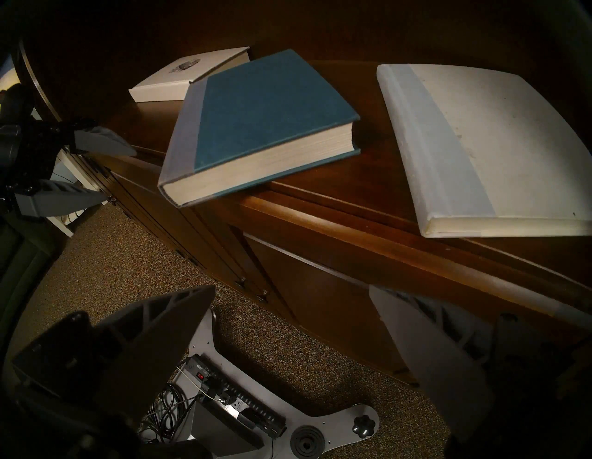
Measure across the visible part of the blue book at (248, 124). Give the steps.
Actual size ≈ 15.9 cm
Opposite edges: (168, 149), (340, 96)
Size in the image = √((340 − 168)² + (149 − 96)²) = 180 px
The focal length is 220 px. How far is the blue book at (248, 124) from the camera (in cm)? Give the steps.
Distance = focal length × actual size / size in the image = 220 × 15.9 / 180 = 19.4 cm
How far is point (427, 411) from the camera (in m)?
0.585
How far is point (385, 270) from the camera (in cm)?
15.6
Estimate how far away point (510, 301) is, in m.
0.108
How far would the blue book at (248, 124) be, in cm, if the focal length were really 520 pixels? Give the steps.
Distance = focal length × actual size / size in the image = 520 × 15.9 / 180 = 45.9 cm
